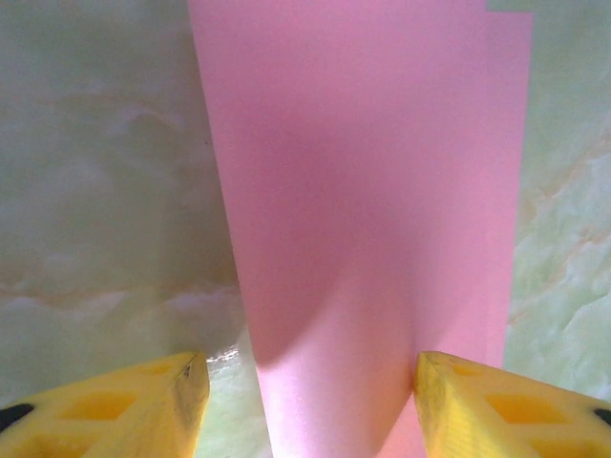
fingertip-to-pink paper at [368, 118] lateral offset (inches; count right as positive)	0.5
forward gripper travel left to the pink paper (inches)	1.0
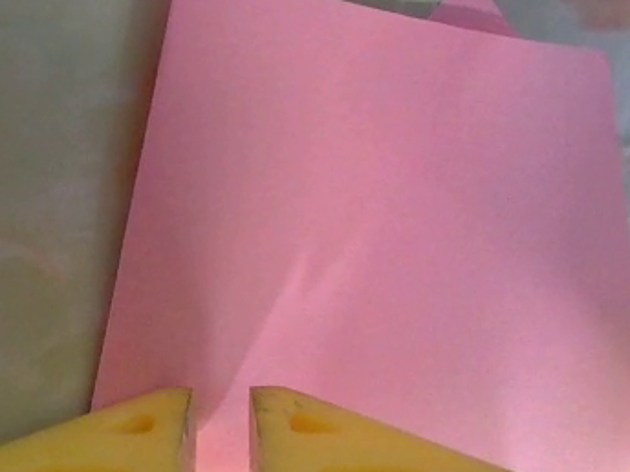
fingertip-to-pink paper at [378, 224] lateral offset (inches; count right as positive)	0.9
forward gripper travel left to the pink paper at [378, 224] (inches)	0.9
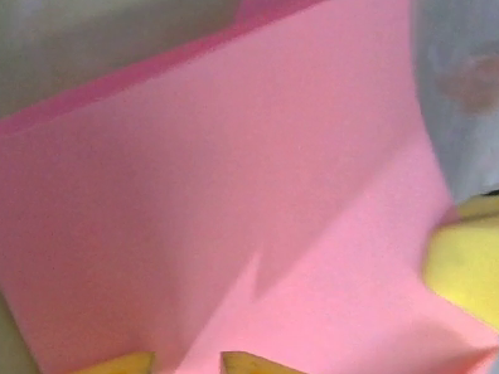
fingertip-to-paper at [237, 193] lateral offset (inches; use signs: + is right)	0.4
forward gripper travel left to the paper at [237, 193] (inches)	0.8
